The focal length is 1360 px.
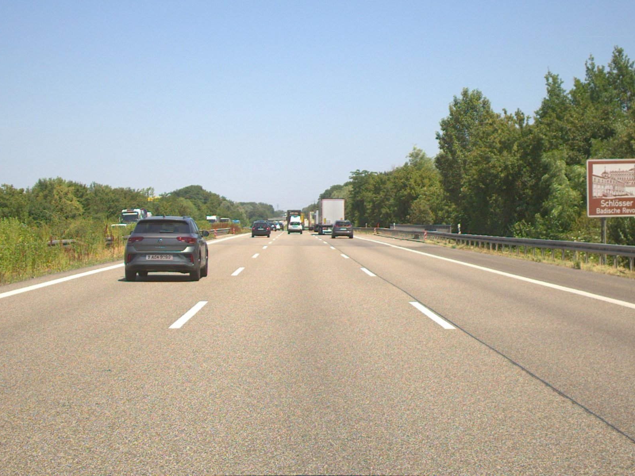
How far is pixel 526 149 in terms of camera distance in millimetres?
78319

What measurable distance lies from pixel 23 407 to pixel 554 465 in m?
4.42

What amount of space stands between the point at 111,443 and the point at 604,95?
6948 centimetres

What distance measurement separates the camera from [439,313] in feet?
70.2

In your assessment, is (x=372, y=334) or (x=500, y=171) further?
(x=500, y=171)

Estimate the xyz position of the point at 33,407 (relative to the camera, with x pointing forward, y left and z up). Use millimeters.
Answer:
(10632, 2220, -1322)

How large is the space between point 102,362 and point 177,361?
78cm

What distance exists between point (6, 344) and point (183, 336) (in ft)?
7.39

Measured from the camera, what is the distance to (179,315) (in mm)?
20588

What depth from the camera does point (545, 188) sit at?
7478 cm

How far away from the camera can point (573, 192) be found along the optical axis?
6388cm

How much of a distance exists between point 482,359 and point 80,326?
20.9 ft

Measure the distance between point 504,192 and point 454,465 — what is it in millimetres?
69117

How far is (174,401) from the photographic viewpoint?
1102 centimetres

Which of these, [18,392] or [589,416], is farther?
[18,392]

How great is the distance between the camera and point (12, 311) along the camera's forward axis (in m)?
21.3

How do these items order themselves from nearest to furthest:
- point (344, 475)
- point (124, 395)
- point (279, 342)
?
point (344, 475) < point (124, 395) < point (279, 342)

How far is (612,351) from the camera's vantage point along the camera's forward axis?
16.0 m

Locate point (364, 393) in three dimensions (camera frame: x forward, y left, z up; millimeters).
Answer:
(11751, -404, -1332)

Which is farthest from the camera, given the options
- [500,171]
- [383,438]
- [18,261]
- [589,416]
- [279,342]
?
[500,171]

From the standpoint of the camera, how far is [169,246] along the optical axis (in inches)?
1180

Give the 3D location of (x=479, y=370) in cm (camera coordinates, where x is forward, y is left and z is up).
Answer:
(1358, -161, -131)

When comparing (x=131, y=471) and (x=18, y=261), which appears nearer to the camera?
(x=131, y=471)
